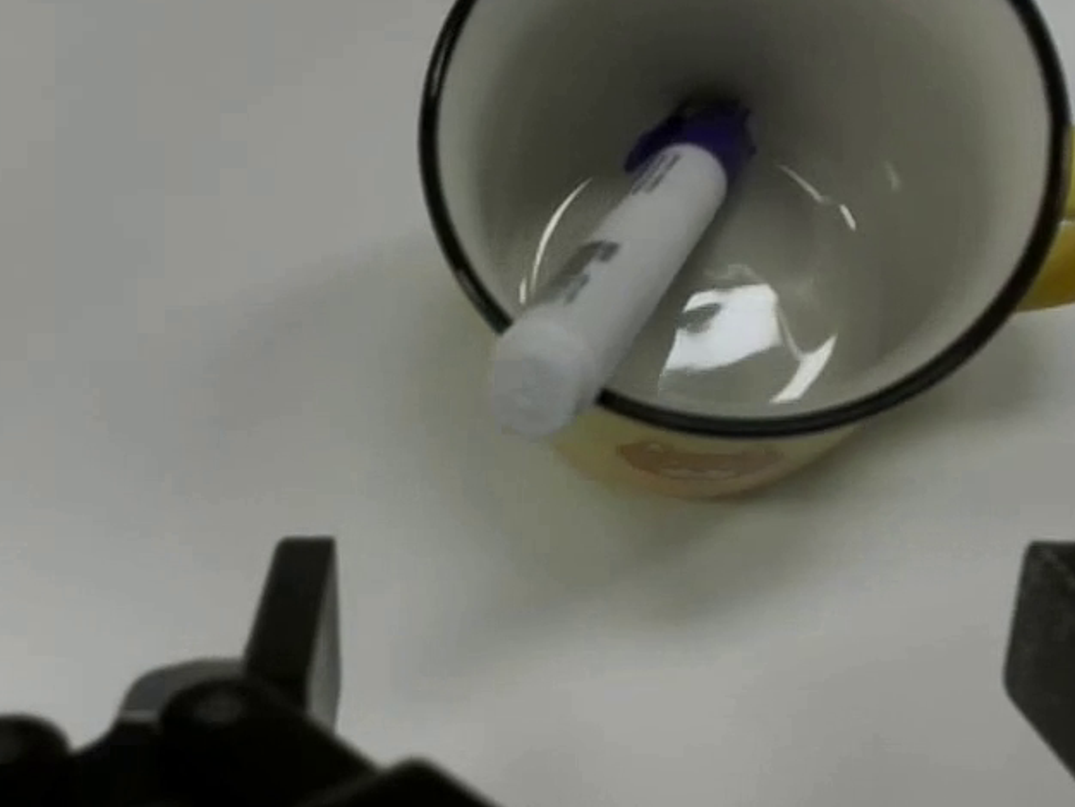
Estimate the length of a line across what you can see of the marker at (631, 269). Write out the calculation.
Actual span ≈ 1.5 cm
Edges: (586, 240), (665, 292)
Span in the image = √((665 - 586)² + (292 - 240)²) = 95 px
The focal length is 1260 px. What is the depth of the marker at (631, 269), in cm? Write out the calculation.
Distance from the camera = focal length · actual span / span in the image = 1260 · 1.5 / 95 = 19.9 cm
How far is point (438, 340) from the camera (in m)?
0.278
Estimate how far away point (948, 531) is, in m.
0.259
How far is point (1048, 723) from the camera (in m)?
0.151
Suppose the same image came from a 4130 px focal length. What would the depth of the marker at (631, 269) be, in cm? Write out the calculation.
Distance from the camera = focal length · actual span / span in the image = 4130 · 1.5 / 95 = 65.2 cm
